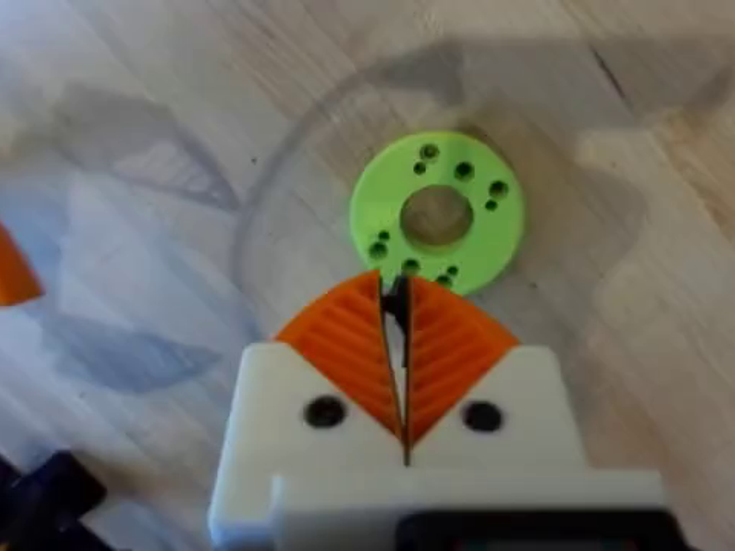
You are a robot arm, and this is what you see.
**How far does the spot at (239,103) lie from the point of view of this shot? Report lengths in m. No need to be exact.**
0.29 meters or so.

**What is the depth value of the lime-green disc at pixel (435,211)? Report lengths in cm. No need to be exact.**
Roughly 29 centimeters.

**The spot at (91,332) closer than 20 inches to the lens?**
Yes.

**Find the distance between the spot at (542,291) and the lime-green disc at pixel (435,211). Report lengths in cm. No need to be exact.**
Roughly 8 centimeters.

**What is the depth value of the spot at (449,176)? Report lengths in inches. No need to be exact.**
Its depth is about 11 inches.

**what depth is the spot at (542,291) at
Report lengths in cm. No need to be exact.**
I'd estimate 31 centimeters.

